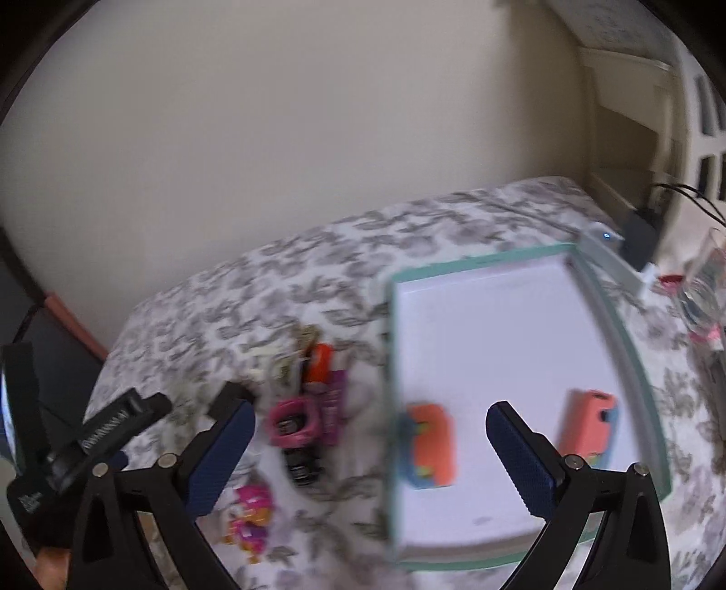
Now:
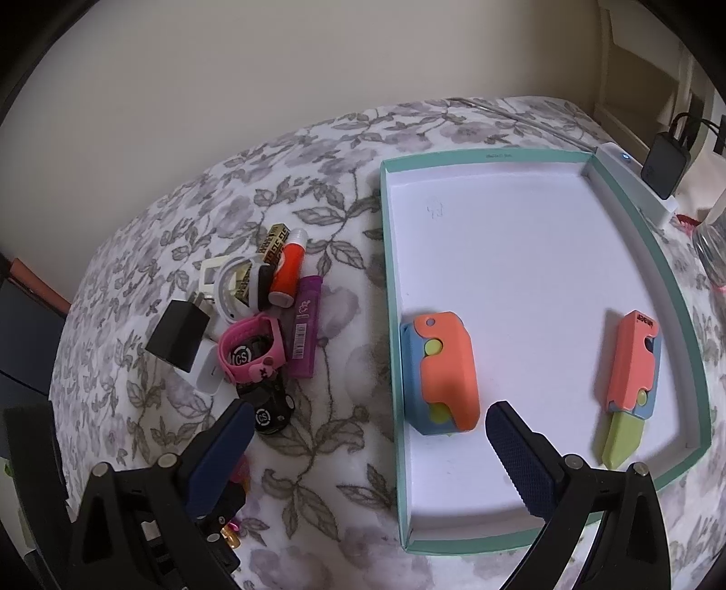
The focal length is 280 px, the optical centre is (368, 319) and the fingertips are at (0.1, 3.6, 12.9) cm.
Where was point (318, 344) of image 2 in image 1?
[342, 422]
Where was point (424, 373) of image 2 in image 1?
[416, 445]
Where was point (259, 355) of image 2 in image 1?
[299, 428]
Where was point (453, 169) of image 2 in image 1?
[452, 276]
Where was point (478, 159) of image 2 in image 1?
[473, 266]
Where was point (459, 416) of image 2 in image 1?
[439, 475]
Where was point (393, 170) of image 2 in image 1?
[403, 281]
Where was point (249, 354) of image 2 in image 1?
[291, 427]
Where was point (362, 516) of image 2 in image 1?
[369, 545]
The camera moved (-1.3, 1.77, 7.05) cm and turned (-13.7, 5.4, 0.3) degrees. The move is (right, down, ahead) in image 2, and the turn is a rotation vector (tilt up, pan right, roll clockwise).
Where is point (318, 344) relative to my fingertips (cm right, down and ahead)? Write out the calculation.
Match in image 1: (342, 422)
Lens distortion: small
With the camera's turn undone = (342, 422) rotated by (13.7, -5.4, -0.3) degrees = (318, 352)
Parallax in y = 352 - 344 = 8 px, too small to triangulate
Estimated depth: about 19.7 cm
Right of the camera = (x - centre x) * depth / focal length = (318 - 368) * 19.7 / 280 = -3.5 cm
Down from the camera = (y - centre y) * depth / focal length = (344 - 319) * 19.7 / 280 = 1.8 cm
Offset = (right, down, depth) - fingertips = (-3.5, 1.8, 19.7) - (0.1, 3.6, 12.9) = (-3.6, -1.8, 6.8) cm
Between the fingers? no
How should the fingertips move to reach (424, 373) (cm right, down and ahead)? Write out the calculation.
Match in image 1: (416, 445)
Lens distortion: too large to triangulate
Estimated depth: about 14.8 cm
Right of the camera = (x - centre x) * depth / focal length = (424 - 368) * 14.8 / 280 = 3.0 cm
Down from the camera = (y - centre y) * depth / focal length = (373 - 319) * 14.8 / 280 = 2.9 cm
Offset = (right, down, depth) - fingertips = (3.0, 2.9, 14.8) - (0.1, 3.6, 12.9) = (2.9, -0.7, 1.9) cm
Between the fingers? no
